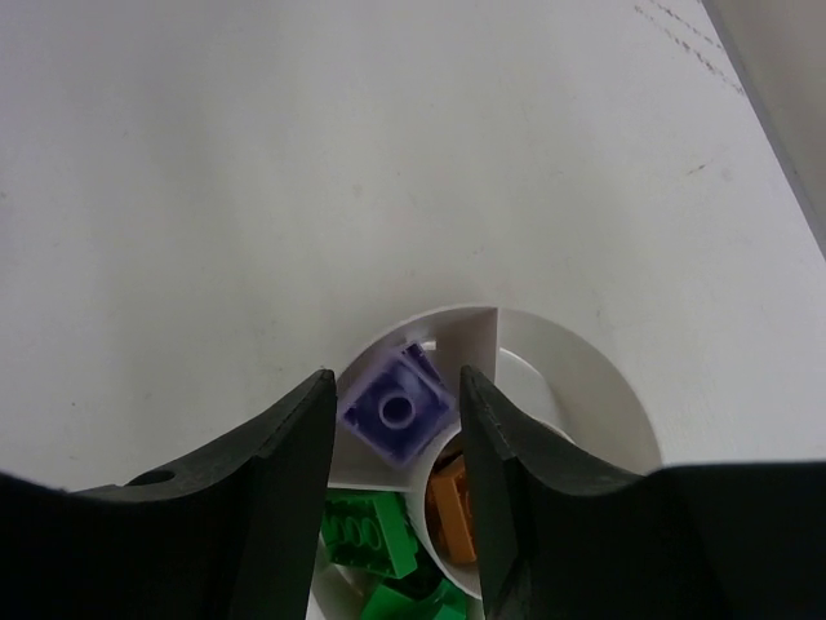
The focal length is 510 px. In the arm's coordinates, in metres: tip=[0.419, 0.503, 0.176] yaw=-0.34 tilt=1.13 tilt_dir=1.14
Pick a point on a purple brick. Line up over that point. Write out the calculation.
Purple brick: pixel (396, 407)
Going straight down, the gripper lands at: (375, 397)
Offset right in the picture ≈ 0.010 m
Offset up in the picture ≈ -0.003 m
Picture right, in the arm's axes = (cos(yaw), sin(yaw)) = (cos(-0.34), sin(-0.34)) = (0.943, -0.333)
Picture up, in the arm's axes = (-sin(yaw), cos(yaw)) = (0.333, 0.943)
Move = offset right · picture right + offset up · picture up = 0.010 · (0.943, -0.333) + (-0.003) · (0.333, 0.943) = (0.008, -0.006) m
Goal = tip + move = (0.419, 0.503) + (0.008, -0.006) = (0.427, 0.497) m
Distance to move = √(0.008² + (-0.006)²) = 0.010 m
Lined up to begin with (within 0.02 m)? 0.010 < 0.02, so yes
